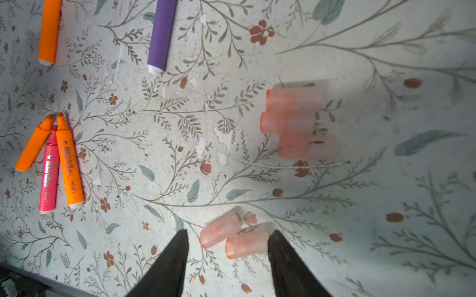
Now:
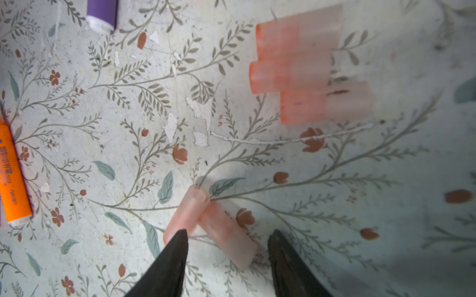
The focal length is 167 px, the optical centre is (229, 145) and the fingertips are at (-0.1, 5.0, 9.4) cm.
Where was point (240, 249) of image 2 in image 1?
[246, 243]
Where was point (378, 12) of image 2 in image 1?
[349, 89]
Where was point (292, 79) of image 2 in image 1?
[288, 128]
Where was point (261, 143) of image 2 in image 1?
[265, 166]
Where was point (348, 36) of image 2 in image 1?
[329, 101]
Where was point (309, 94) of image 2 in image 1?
[298, 140]
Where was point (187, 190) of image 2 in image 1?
[209, 194]
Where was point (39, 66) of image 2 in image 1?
[101, 89]
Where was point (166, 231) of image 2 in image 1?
[191, 223]
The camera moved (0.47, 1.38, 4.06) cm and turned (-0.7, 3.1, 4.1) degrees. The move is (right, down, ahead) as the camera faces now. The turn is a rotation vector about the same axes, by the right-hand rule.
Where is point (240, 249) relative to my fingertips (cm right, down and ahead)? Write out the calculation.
Same point in image 1: (246, 243)
Lens distortion: small, but non-square pixels can throw off triangulation
Depth ~ 9.8 cm
Right of the camera ~ 0.7 cm
Down from the camera ~ 5.8 cm
Offset = (right, down, depth) - fingertips = (0.7, 5.8, 9.8) - (-0.1, 5.0, 9.4) = (0.8, 0.8, 0.4) cm
Between the fingers? yes
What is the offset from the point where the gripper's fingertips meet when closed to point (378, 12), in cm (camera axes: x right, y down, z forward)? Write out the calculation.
Same point in image 1: (349, 89)
Lens distortion: small
With the camera's turn undone = (349, 89) rotated by (0.7, -3.1, -4.1) degrees = (332, 81)
Parallax in y = 81 - 12 = 69 px
Pixels from centre = 81 - 145 = -64 px
Depth = (focal length * move down - pixels from centre * move ahead) / parallax = (167 * 1.38 - (-64) * 4.06) / 69 = (230.46 - (-259.84)) / 69 = 490.3 / 69 = 7.1 cm
Right of the camera ~ 6.4 cm
Down from the camera ~ -5.3 cm
Offset = (right, down, depth) - fingertips = (6.4, -5.3, 7.1) - (-0.1, 5.0, 9.4) = (6.5, -10.3, -2.3) cm
Between the fingers? no
